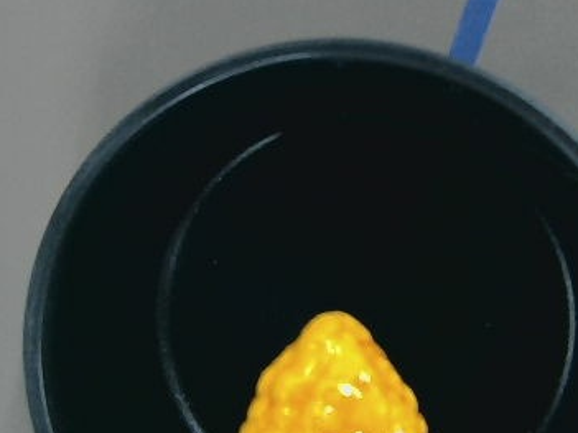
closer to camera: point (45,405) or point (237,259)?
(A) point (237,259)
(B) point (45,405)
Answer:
(B) point (45,405)
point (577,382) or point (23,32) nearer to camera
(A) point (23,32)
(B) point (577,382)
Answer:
(B) point (577,382)
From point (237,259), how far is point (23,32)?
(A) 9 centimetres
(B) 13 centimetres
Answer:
(B) 13 centimetres
